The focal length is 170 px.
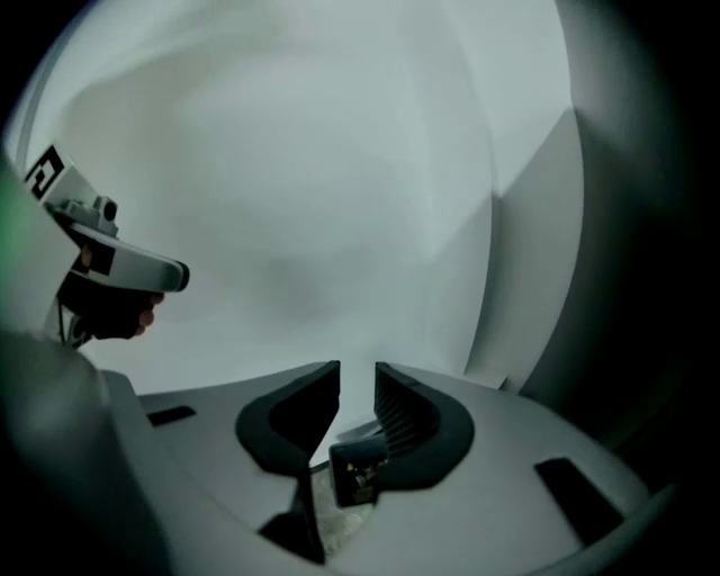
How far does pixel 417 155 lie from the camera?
33.7 cm

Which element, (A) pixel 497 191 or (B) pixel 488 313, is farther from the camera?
(B) pixel 488 313

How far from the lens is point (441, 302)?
433 millimetres

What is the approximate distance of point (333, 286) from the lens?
0.331 m

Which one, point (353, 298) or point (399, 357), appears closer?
point (353, 298)

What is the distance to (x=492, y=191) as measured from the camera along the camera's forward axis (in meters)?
0.255

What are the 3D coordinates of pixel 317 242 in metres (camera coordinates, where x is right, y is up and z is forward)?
(-0.077, 0.077, 0.300)

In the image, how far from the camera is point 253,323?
276 millimetres

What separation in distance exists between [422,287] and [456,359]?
23.5 cm

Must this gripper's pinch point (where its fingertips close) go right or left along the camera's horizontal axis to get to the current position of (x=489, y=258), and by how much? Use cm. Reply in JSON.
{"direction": "right", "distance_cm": 27.6}

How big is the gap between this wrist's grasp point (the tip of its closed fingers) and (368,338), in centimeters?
30.7

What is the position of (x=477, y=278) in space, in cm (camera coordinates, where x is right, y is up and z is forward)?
(25.5, 1.3, 32.7)

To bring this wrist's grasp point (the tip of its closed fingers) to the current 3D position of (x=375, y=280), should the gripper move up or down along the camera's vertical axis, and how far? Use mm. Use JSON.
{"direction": "up", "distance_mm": 61}

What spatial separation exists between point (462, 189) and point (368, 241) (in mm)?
229

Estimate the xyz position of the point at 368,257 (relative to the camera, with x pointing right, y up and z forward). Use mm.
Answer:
(17, 57, 352)

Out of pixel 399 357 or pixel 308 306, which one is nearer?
pixel 308 306

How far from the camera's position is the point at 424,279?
44.2 cm

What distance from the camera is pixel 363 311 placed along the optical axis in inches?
14.99

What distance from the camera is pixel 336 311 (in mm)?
348

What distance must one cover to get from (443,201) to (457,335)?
34.1 cm

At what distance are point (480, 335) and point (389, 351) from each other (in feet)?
0.841

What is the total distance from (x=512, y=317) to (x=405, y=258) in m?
0.303

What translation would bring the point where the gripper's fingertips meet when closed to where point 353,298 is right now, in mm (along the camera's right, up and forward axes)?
(-7, 22, 253)

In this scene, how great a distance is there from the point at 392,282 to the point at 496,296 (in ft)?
0.860

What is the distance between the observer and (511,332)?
33.2 cm
